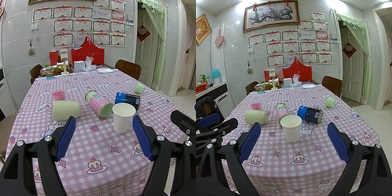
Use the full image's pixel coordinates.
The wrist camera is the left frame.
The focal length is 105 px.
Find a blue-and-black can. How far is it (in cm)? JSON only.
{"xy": [128, 99], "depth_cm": 44.0}
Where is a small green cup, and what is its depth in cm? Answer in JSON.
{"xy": [139, 88], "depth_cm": 58.7}
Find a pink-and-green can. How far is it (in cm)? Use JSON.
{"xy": [98, 103], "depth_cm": 39.8}
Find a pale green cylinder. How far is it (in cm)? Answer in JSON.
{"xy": [66, 110], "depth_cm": 35.3}
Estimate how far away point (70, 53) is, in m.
1.32
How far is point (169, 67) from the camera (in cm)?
197.8
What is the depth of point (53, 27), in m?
1.06
